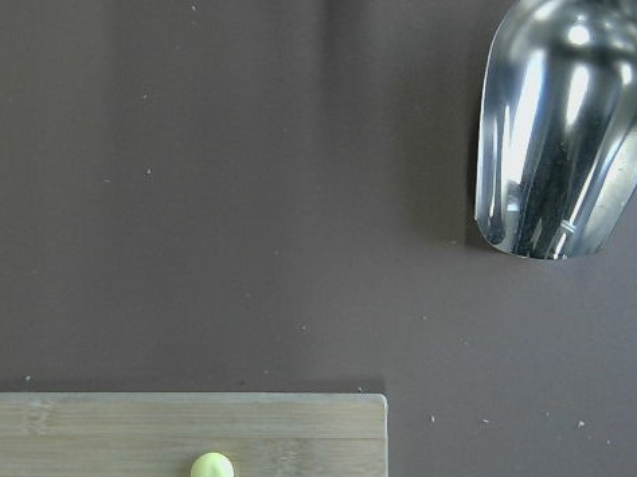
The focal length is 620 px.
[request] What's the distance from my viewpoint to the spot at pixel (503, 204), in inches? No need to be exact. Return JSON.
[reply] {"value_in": 13}
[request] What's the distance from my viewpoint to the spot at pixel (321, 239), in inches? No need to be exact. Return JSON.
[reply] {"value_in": 14}
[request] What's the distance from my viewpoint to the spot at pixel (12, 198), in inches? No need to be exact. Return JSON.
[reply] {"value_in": 14}
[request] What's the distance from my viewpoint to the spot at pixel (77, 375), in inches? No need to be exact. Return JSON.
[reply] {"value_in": 14}
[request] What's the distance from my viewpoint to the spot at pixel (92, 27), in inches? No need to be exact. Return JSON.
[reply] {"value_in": 14}
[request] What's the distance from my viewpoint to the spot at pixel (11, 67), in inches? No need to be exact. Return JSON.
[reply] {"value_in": 14}
